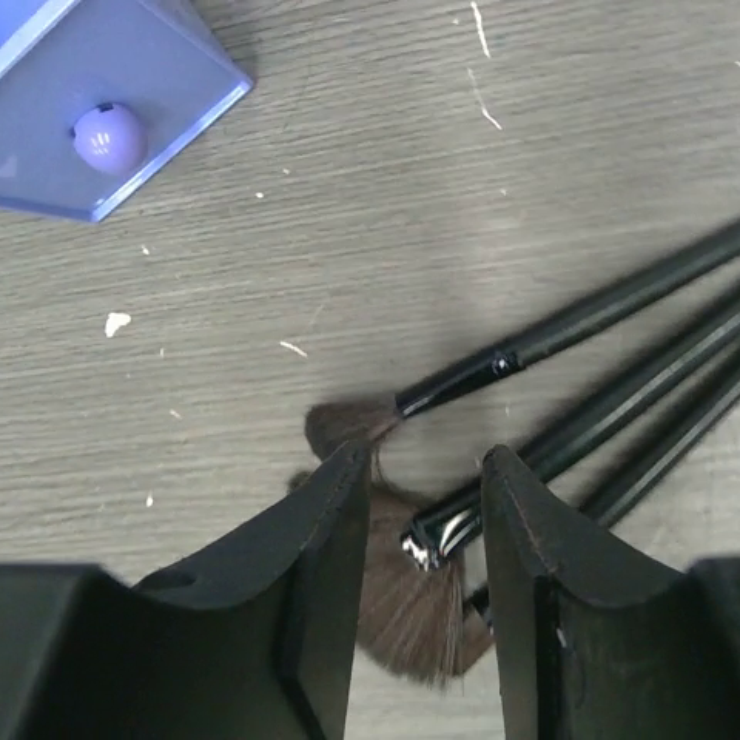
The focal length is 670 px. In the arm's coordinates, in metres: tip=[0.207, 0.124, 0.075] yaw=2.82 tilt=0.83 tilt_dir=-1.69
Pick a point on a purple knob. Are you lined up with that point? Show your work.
Purple knob: at (110, 142)
Spot straight below the gripper: (467, 423)
Gap right in the image ≈ -0.090 m
Gap up in the image ≈ 0.080 m
Image right, in the arm's axes = (cos(yaw), sin(yaw)) = (cos(2.82), sin(2.82)) = (-0.949, 0.316)
Image up, in the arm's axes = (-sin(yaw), cos(yaw)) = (-0.316, -0.949)
Move = gap right × image right + gap up × image up = -0.090 × (-0.949, 0.316) + 0.080 × (-0.316, -0.949) = (0.060, -0.104) m
Goal = tip + move = (0.207, 0.124) + (0.060, -0.104) = (0.267, 0.020) m
Length of the move = √(0.060² + (-0.104)²) = 0.120 m
Lined up (within 0.02 m)? 0.120 ≥ 0.02, so no
